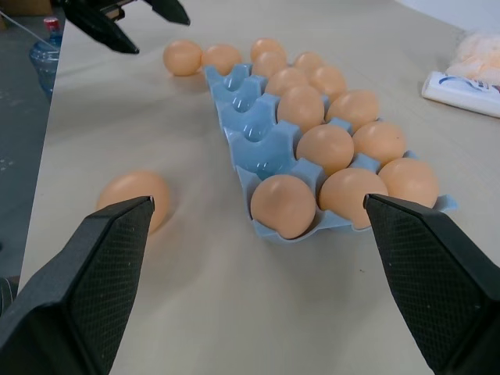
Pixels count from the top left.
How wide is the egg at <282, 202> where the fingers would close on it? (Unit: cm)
4 cm.
